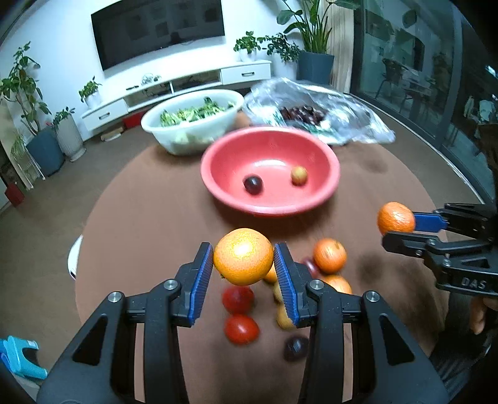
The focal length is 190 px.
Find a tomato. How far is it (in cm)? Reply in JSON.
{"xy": [241, 328], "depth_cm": 14.5}
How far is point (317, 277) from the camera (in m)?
0.19
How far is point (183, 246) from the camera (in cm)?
24.2
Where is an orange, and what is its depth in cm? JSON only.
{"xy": [242, 257], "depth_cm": 10.2}
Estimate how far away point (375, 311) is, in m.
0.05
